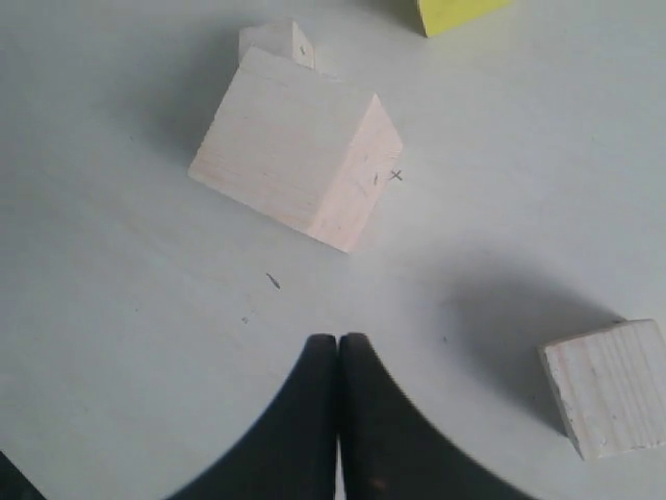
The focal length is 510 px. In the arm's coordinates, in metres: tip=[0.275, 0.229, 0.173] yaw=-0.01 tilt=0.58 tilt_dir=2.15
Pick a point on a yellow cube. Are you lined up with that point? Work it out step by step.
Yellow cube: pixel (440, 15)
Spot straight below the gripper: (439, 324)
Error right in the picture ≈ 0.003 m
Error up in the picture ≈ 0.185 m
Picture right, in the arm's axes = (cos(yaw), sin(yaw)) = (cos(-0.01), sin(-0.01)) = (1.000, -0.010)
Picture up, in the arm's axes = (-sin(yaw), cos(yaw)) = (0.010, 1.000)
Move = error right × picture right + error up × picture up = 0.003 × (1.000, -0.010) + 0.185 × (0.010, 1.000) = (0.005, 0.185) m
Goal = tip + move = (0.275, 0.229) + (0.005, 0.185) = (0.280, 0.414) m
Distance to move = √(0.005² + 0.185²) = 0.185 m
Lined up (within 0.02 m)? 0.185 ≥ 0.02, so no
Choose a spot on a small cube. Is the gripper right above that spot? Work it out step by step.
Small cube: pixel (607, 374)
Spot straight below the gripper: (439, 324)
Error right in the picture ≈ 0.078 m
Error up in the picture ≈ -0.016 m
Picture right, in the arm's axes = (cos(yaw), sin(yaw)) = (cos(-0.01), sin(-0.01)) = (1.000, -0.010)
Picture up, in the arm's axes = (-sin(yaw), cos(yaw)) = (0.010, 1.000)
Move = error right × picture right + error up × picture up = 0.078 × (1.000, -0.010) + (-0.016) × (0.010, 1.000) = (0.078, -0.017) m
Goal = tip + move = (0.275, 0.229) + (0.078, -0.017) = (0.353, 0.212) m
Distance to move = √(0.078² + (-0.017)²) = 0.080 m
Lined up (within 0.02 m)? 0.080 ≥ 0.02, so no
